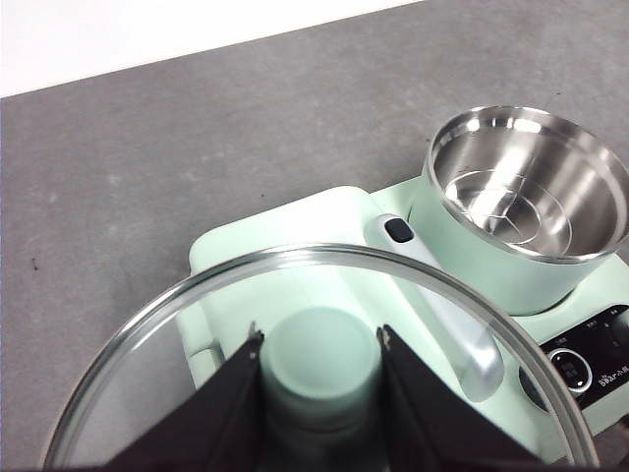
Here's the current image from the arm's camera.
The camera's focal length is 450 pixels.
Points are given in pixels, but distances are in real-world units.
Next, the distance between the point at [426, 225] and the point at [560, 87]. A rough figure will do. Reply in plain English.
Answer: Straight-line distance, the point at [426, 225] to the point at [560, 87]: 43 centimetres.
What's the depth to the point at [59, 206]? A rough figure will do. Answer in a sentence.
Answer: In this image, the depth of the point at [59, 206] is roughly 47 centimetres.
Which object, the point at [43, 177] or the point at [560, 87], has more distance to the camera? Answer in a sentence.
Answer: Of the pair the point at [43, 177] and the point at [560, 87], the one farther out is the point at [560, 87].
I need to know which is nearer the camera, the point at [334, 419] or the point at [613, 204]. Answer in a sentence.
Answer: Comparing how far the point at [334, 419] and the point at [613, 204] are from the camera, the nearer is the point at [334, 419].
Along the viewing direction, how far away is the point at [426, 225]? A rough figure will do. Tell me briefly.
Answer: The depth of the point at [426, 225] is 36 centimetres.
